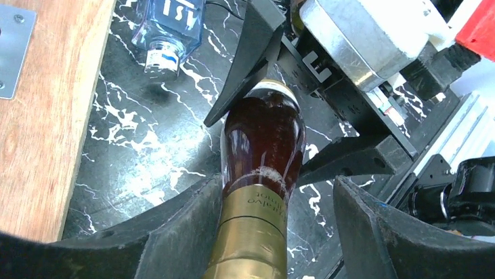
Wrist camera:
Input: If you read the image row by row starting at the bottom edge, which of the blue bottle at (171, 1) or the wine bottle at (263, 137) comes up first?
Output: The wine bottle
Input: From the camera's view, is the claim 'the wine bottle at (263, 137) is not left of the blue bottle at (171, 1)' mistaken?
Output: No
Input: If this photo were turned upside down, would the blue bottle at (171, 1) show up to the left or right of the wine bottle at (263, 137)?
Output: Right
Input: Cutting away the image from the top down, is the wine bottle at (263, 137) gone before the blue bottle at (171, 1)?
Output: No
